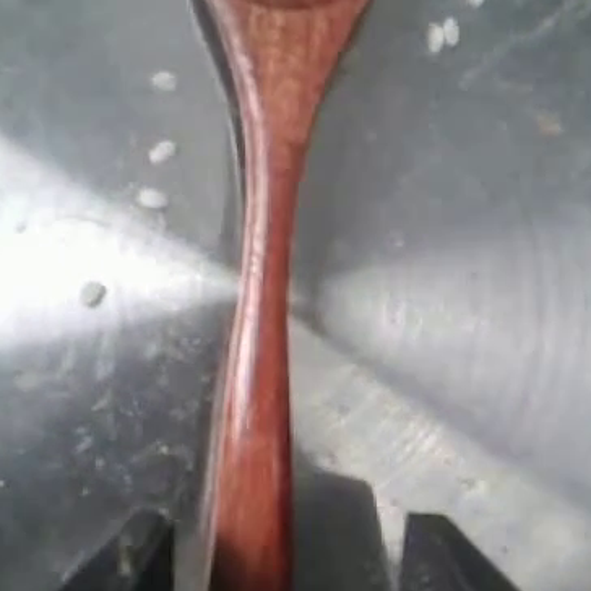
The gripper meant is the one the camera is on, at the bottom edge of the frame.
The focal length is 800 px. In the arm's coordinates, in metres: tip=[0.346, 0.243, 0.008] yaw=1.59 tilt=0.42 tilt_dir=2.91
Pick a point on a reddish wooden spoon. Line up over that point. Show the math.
Reddish wooden spoon: pixel (283, 44)
Spot straight below the gripper: (292, 568)
Offset right in the picture ≈ -0.002 m
Offset up in the picture ≈ 0.084 m
Picture right, in the arm's axes = (cos(yaw), sin(yaw)) = (cos(1.59), sin(1.59)) = (-0.019, 1.000)
Picture up, in the arm's axes = (-sin(yaw), cos(yaw)) = (-1.000, -0.019)
Move = offset right * picture right + offset up * picture up = -0.002 * (-0.019, 1.000) + 0.084 * (-1.000, -0.019) = (-0.084, -0.004) m
New position = tip + move = (0.346, 0.243) + (-0.084, -0.004) = (0.262, 0.239) m
Length of the move = sqrt((-0.084)^2 + (-0.004)^2) = 0.084 m
Already lined up (within 0.02 m)? 0.084 >= 0.02, so no
